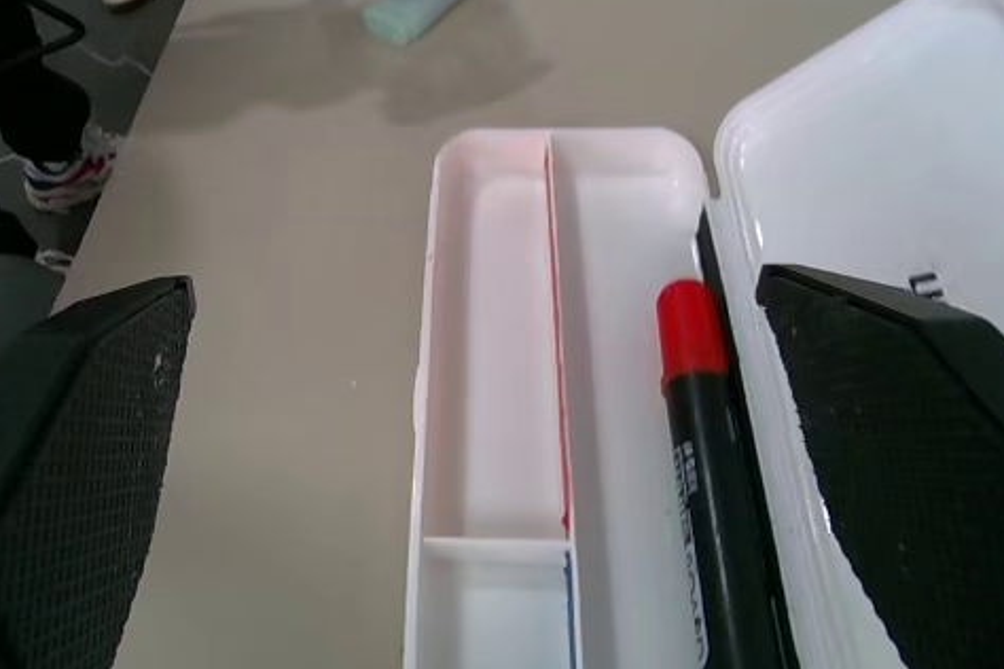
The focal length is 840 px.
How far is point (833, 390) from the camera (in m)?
0.087
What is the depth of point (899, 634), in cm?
7.5
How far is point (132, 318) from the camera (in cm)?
8.3
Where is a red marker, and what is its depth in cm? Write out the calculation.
Position in the image: (723, 545)
Opposite edges: (680, 517), (753, 505)
Apparent size = √((753 − 680)² + (517 − 505)²) = 74 px
Physical size ≈ 1.7 cm
Distance = focal length × physical size / apparent size = 840 × 1.7 / 74 = 19.3 cm
